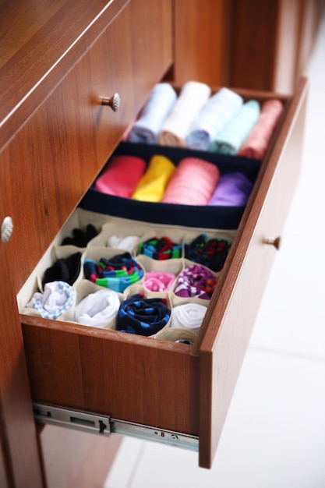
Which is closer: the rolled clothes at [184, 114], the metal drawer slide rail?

The metal drawer slide rail.

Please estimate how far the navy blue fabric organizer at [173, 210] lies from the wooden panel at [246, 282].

0.25 meters

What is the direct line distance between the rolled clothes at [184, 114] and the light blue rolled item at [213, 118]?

Estimated: 0.06 meters.

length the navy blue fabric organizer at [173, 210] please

Looks like 0.30 meters.

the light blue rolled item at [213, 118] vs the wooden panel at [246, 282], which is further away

Probably the light blue rolled item.

